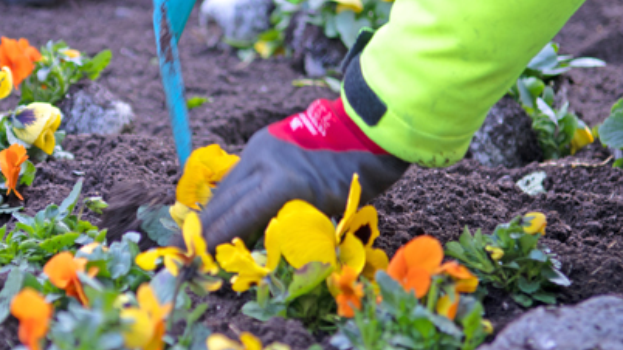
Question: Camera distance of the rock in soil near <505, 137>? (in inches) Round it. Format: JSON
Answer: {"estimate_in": 38}

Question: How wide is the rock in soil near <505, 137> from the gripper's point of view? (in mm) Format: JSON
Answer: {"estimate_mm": 51}

